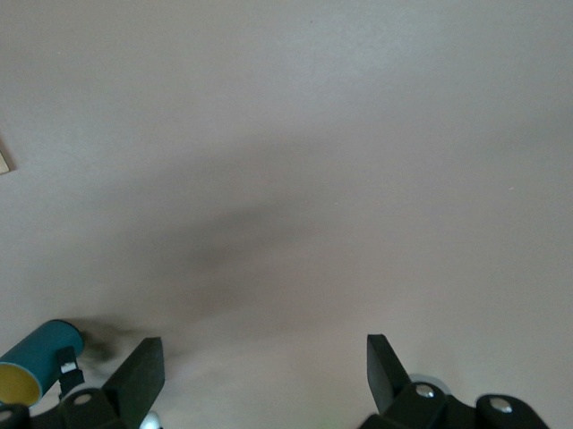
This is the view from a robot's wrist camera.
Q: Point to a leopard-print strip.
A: no leopard-print strip in view
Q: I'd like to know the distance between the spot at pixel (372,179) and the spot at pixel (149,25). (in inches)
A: approx. 13.1 in
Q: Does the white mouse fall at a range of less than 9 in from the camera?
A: not in frame
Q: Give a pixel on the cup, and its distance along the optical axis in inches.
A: (40,357), 18.5 in
